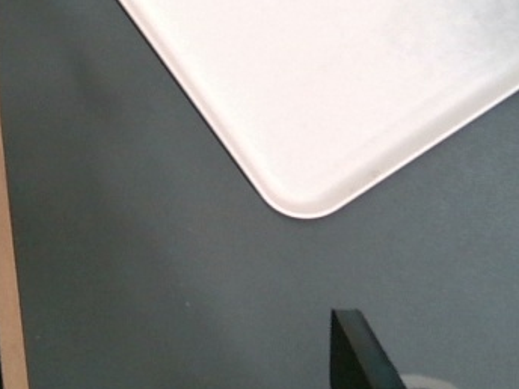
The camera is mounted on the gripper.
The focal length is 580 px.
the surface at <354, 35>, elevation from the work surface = 0 millimeters
